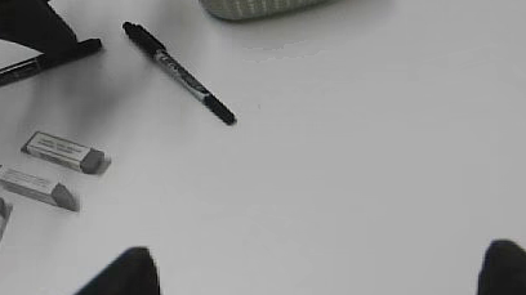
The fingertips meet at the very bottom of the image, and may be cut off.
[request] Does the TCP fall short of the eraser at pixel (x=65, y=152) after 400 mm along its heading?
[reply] No
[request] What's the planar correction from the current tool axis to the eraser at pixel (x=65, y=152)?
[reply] You'd move 168 mm to the left and 101 mm down.
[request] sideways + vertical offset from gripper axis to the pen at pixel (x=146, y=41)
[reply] Aligning the claw with the pen at pixel (x=146, y=41) in the tool frame takes 130 mm to the left and 49 mm down.
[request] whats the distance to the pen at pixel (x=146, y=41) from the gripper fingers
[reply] Looks like 421 mm.
